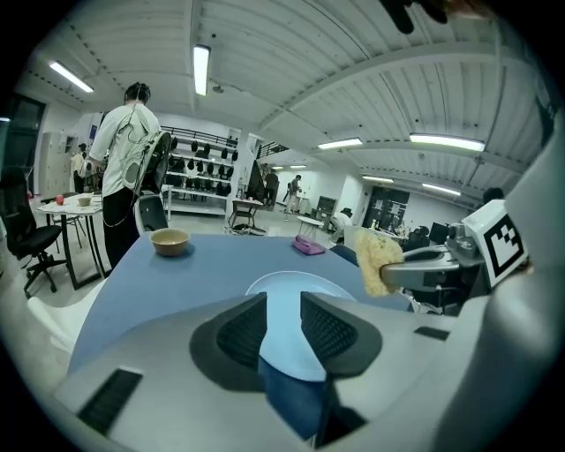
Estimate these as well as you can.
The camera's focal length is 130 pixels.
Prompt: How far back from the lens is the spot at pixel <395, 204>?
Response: 4.18 m

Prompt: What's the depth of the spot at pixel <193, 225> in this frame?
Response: 2.44 m

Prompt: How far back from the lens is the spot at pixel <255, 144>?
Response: 4.69 m

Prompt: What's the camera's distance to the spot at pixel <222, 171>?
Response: 2.97 m

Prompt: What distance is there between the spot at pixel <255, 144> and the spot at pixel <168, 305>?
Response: 5.67 m

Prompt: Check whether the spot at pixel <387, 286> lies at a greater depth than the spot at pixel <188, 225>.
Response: no

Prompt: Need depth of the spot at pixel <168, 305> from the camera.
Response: 0.17 m

